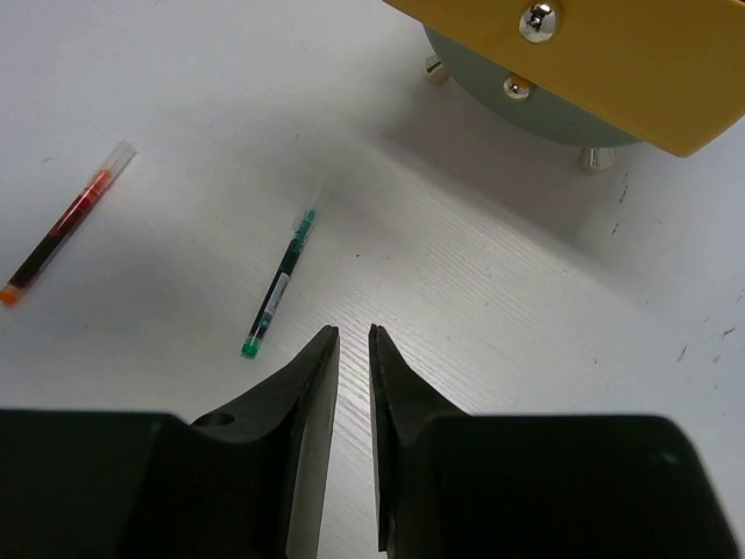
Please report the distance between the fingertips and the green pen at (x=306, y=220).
The gap is 19.8 centimetres.
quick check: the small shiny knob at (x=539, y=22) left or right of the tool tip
right
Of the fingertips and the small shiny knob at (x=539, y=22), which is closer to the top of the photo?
The small shiny knob at (x=539, y=22) is nearer the top of the photo than the fingertips.
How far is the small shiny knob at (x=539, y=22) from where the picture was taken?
I'd estimate 23.8 centimetres.
